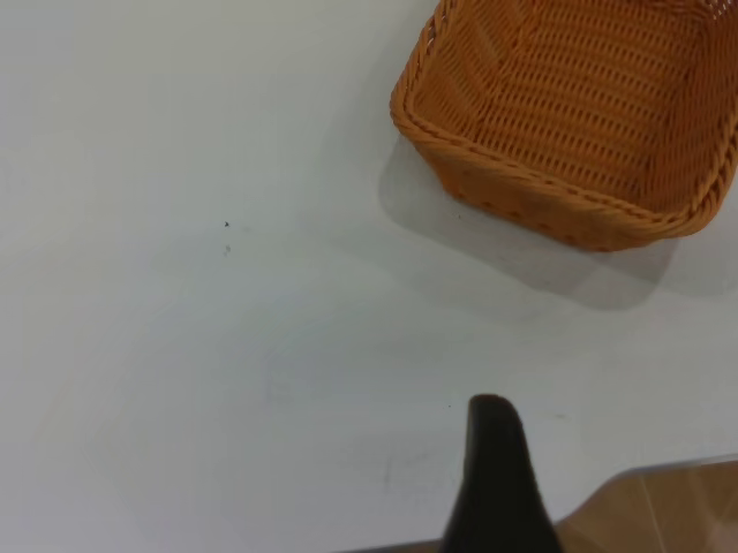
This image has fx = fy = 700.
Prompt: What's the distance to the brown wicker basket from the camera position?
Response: approx. 0.503 m

